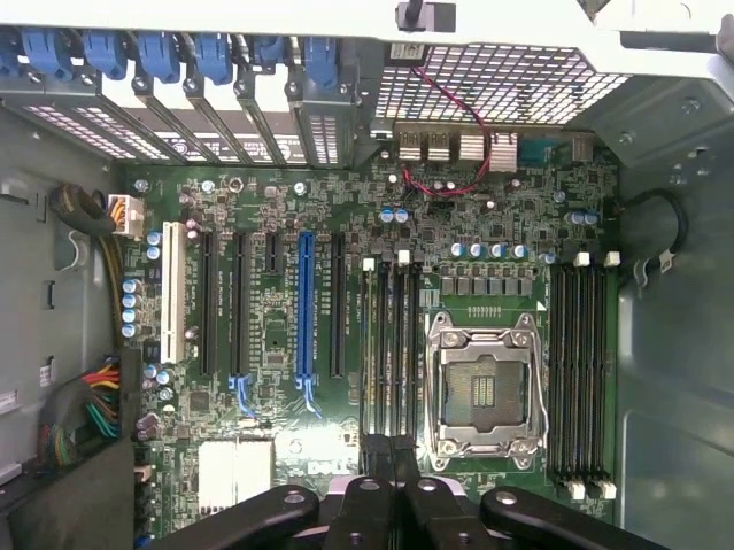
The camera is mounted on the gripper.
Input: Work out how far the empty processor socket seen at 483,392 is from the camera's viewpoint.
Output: ~29 cm
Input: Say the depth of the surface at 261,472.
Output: ~28 cm
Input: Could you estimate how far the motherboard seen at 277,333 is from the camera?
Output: ~29 cm
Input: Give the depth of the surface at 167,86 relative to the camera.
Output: ~18 cm
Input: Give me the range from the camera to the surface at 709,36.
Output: ~17 cm
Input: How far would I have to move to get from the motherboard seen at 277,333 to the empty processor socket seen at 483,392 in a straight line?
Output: ~14 cm
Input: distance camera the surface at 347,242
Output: ~29 cm
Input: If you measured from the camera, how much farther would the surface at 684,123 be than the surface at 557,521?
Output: ~12 cm
